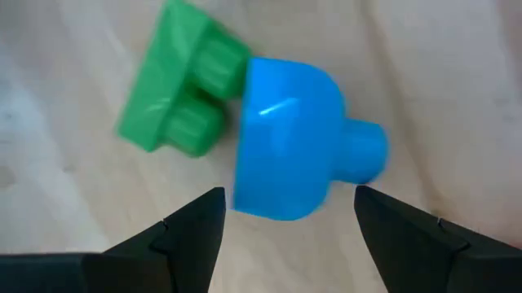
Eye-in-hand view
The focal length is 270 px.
- What's the camera's distance to the green block at x=179, y=105, in centimeters?
= 11.5
- TCP to the blue block at x=289, y=151, side/vertical/depth components, in centimeters? Count right and down and forward as positive.
= [+0.0, -2.0, -0.1]
- distance left right from fingers to the green block at x=179, y=105, in centimeters? Use signs: + is right.
= -4.6
- End effector frame, image vertical: up or down toward the green block at x=179, y=105?
= up
